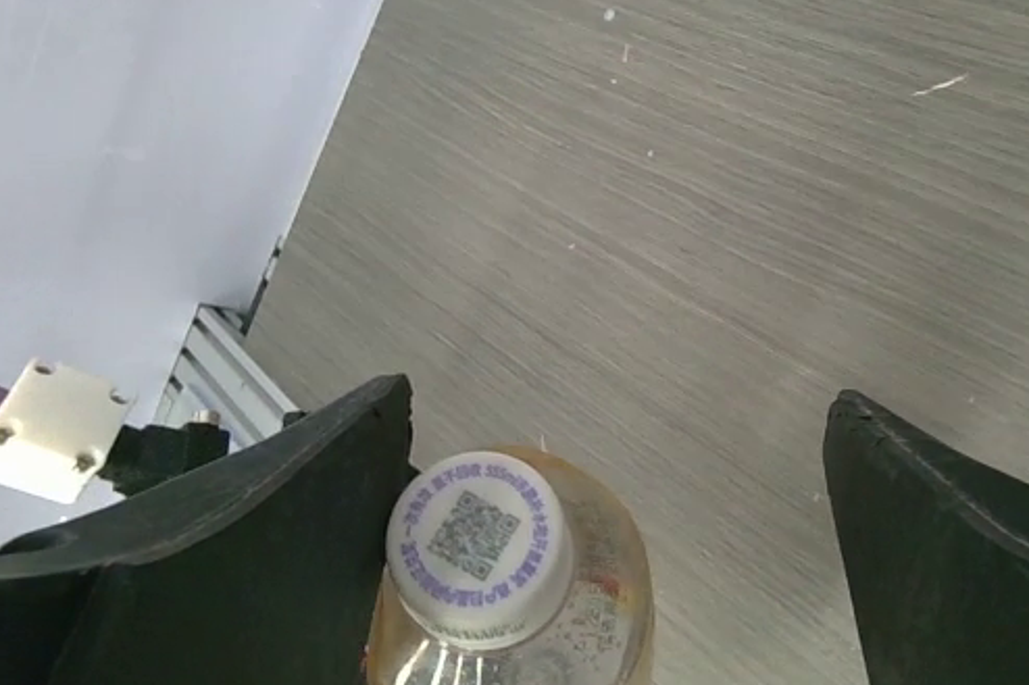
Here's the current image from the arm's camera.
Tell me if the white cap would slide into a 4.6cm opening without touching the sides. True or false?
Answer: True.
i need the depth for the white cap
No need to be exact. Reply in plain English.
Answer: The white cap sits about 13cm away.
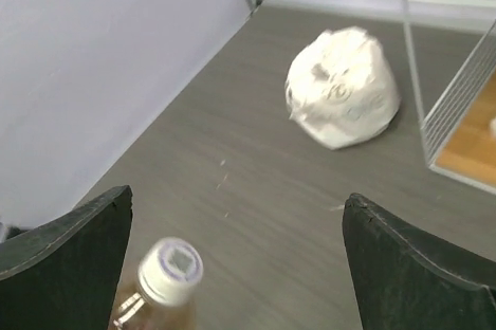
Tell me if the lumpy white bag would slide into a 6cm opening without touching the sides. True or false?
Answer: False.
i need the depth for the bottle @ (150, 329)
No need to be exact. Reply in plain English.
Answer: The bottle @ (150, 329) sits about 22cm away.
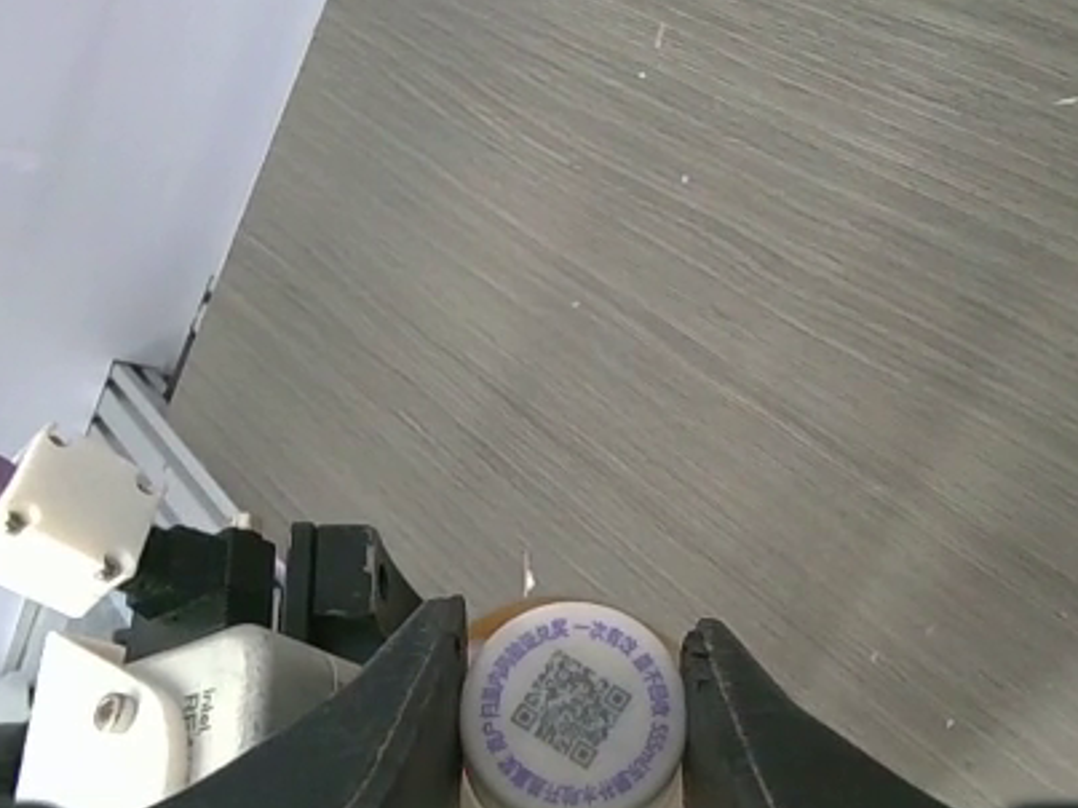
i need the depth for the QR code
No need to be exact. Reply in plain English.
Answer: The QR code sits about 13cm away.
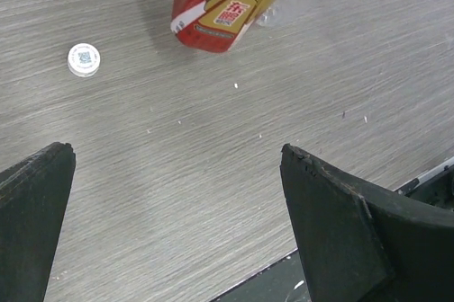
i need the depth for the white cap @ (83, 56)
No need to be exact. Reply in plain English.
Answer: The white cap @ (83, 56) sits about 33cm away.
